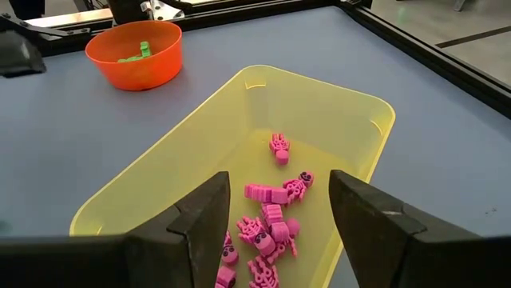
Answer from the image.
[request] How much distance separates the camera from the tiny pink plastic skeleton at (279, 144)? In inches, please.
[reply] Roughly 9 in.
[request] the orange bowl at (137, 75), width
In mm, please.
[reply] Roughly 113 mm.
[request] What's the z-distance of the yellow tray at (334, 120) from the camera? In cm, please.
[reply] Roughly 22 cm.
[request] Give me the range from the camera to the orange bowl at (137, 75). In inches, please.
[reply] Roughly 12 in.
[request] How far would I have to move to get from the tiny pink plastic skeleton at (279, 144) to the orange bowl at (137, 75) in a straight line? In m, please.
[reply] Roughly 0.20 m.
